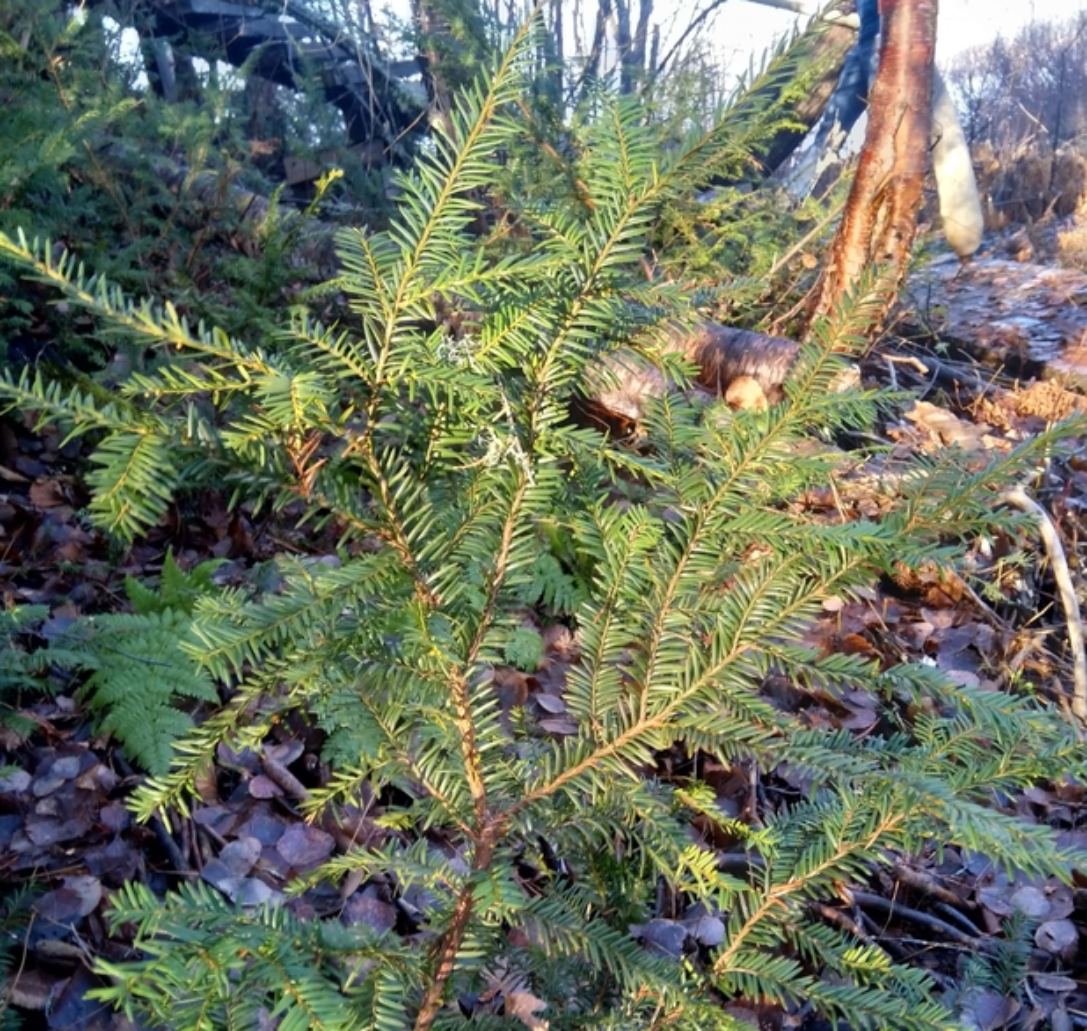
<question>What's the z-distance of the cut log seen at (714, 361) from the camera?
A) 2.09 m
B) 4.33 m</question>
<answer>A</answer>
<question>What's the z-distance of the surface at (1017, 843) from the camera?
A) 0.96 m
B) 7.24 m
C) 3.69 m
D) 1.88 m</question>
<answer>A</answer>
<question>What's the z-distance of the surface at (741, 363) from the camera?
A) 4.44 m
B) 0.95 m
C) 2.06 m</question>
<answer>C</answer>
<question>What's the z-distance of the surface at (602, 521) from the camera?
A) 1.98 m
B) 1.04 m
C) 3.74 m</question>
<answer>B</answer>
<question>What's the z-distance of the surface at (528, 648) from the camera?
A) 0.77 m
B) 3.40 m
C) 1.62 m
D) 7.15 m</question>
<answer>C</answer>
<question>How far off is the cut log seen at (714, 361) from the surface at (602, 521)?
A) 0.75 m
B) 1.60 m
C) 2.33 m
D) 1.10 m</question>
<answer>D</answer>
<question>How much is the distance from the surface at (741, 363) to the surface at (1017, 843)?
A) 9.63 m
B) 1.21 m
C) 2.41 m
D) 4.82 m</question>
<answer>B</answer>
